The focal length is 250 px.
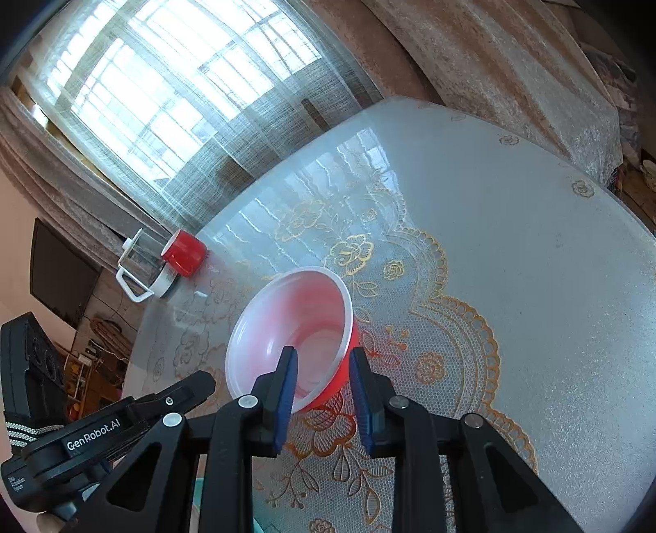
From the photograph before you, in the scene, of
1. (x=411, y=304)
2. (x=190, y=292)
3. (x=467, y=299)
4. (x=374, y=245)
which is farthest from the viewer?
(x=190, y=292)

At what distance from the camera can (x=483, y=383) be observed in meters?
0.123

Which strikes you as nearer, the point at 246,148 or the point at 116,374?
the point at 246,148

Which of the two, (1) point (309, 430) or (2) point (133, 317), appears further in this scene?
(2) point (133, 317)

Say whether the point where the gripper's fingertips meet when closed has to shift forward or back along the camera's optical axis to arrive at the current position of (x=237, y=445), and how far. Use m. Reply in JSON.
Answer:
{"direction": "back", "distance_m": 0.073}

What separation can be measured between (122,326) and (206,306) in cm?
169.2

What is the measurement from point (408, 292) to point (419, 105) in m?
0.431

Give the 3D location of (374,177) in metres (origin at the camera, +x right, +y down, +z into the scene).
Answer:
(0.070, -0.148, 0.314)

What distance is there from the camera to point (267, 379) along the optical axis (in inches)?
3.72

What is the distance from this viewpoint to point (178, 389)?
0.421 feet

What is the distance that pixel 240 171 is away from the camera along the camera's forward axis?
884 mm

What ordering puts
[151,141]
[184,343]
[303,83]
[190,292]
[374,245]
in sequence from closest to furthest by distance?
[374,245], [184,343], [190,292], [303,83], [151,141]

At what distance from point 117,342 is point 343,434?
6.973 feet

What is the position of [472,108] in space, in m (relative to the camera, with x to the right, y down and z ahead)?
(0.400, -0.477, 0.456)

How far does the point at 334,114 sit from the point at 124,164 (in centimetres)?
91.0

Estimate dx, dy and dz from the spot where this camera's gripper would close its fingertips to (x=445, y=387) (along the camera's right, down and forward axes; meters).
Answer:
(0.076, 0.027, 0.008)

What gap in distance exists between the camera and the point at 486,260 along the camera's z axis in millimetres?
164

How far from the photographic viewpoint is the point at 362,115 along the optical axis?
508 mm

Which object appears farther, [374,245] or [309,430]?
[374,245]

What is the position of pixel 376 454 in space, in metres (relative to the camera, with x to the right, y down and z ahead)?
(0.017, 0.053, 0.066)

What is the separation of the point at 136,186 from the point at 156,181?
0.331 feet

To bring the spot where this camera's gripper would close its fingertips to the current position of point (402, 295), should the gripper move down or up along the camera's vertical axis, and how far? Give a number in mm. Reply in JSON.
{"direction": "up", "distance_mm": 29}

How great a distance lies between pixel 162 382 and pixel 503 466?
47.6cm

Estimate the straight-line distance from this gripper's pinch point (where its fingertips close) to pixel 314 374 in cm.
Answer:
8.0

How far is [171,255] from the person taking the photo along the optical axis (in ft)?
1.569

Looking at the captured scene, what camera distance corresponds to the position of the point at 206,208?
3.062 ft

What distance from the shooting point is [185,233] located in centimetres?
50.2
